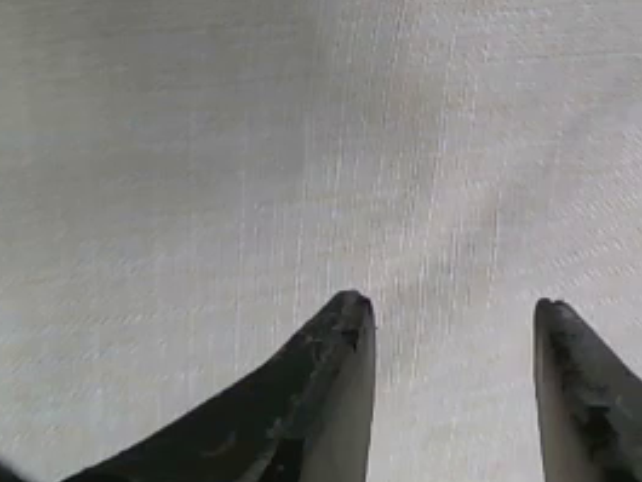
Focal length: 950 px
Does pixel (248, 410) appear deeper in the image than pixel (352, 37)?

no

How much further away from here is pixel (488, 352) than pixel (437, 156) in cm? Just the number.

3.0

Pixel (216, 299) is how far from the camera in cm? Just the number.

18.0

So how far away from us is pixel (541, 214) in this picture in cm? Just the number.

19.0

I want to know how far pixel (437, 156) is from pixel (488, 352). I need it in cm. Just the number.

5.3

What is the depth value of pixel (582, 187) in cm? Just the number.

19.0

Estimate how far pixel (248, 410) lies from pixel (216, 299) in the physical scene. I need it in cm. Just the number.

8.2

